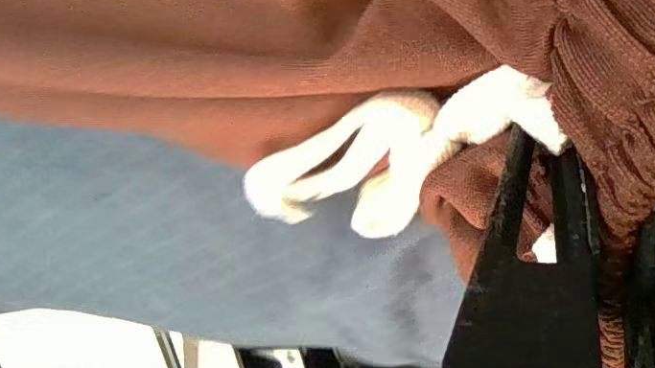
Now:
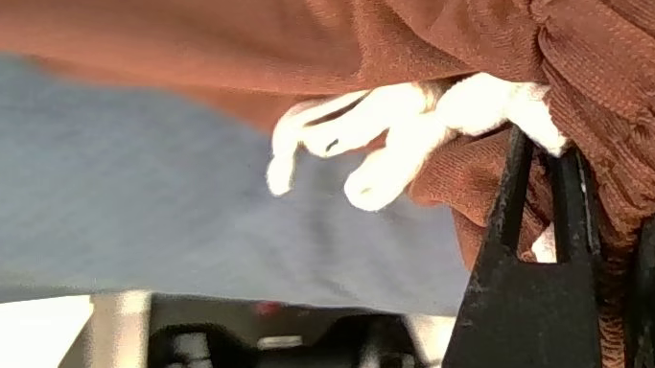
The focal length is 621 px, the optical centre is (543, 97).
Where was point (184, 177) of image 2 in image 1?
[242, 249]
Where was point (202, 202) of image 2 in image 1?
[267, 277]
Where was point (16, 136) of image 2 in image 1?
[42, 191]
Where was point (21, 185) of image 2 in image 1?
[58, 242]
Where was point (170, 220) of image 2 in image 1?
[231, 291]
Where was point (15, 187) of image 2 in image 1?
[53, 243]
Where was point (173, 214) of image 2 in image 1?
[234, 285]
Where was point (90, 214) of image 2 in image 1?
[140, 276]
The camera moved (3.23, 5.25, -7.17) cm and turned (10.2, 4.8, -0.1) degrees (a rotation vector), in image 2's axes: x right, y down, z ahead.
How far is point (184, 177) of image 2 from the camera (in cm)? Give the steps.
In image 1: (242, 249)
Lens distortion: small
With the camera's turn undone = (242, 249) rotated by (-10.2, -4.8, 0.1) degrees = (152, 383)
Parallax in y = 383 - 177 = 206 px
Pixels from centre = 383 - 97 = 286 px
Depth = (focal length × move down - pixels from centre × move ahead) / parallax = (621 × 5.25 - 286 × (-7.17)) / 206 = (3260.25 - (-2050.62)) / 206 = 5310.87 / 206 = 25.8 cm
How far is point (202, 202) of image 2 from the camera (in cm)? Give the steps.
In image 1: (267, 277)
Lens distortion: small
With the camera's turn undone = (267, 277) rotated by (-10.2, -4.8, 0.1) degrees = (178, 416)
Parallax in y = 416 - 202 = 214 px
Pixels from centre = 416 - 97 = 319 px
Depth = (focal length × move down - pixels from centre × move ahead) / parallax = (621 × 5.25 - 319 × (-7.17)) / 214 = (3260.25 - (-2287.23)) / 214 = 5547.48 / 214 = 25.9 cm
